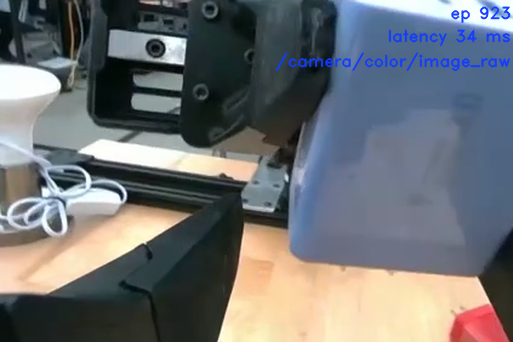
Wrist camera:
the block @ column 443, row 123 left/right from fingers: 1.3cm right
